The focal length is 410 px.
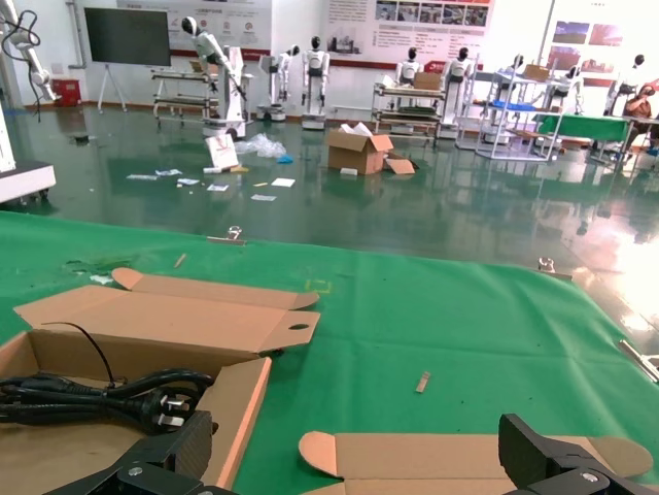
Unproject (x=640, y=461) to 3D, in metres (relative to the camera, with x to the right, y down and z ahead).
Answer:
(0.277, 0.189, 0.358)

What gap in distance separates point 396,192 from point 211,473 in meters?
3.530

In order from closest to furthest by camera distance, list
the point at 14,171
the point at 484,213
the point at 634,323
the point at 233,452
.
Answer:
the point at 233,452
the point at 634,323
the point at 14,171
the point at 484,213

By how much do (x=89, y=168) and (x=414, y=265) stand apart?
12.565ft

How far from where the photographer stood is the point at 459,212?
328.7 cm

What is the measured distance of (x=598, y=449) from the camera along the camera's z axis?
37.3 centimetres

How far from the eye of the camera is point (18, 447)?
340mm

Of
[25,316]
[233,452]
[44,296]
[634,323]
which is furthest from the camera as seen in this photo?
[634,323]

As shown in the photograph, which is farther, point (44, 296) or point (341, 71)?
point (341, 71)

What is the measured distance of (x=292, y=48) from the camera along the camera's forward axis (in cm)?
543.7

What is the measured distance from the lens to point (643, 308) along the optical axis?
2077 millimetres

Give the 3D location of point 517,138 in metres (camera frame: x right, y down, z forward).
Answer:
(2.399, -1.439, 5.181)

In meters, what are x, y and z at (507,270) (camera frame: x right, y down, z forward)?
(0.305, 0.036, 0.700)

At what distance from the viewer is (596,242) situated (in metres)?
2.860

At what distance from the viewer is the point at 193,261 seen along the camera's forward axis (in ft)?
2.233

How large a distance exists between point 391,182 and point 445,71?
2.088 m

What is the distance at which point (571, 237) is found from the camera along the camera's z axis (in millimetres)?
2917

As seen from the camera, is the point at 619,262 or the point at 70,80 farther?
the point at 70,80

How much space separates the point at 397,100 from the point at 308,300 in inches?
203.34

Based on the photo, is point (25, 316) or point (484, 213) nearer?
point (25, 316)

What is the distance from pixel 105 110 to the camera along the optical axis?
5.857 meters

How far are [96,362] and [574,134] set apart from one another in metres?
5.302

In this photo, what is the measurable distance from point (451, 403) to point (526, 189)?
3.986 metres
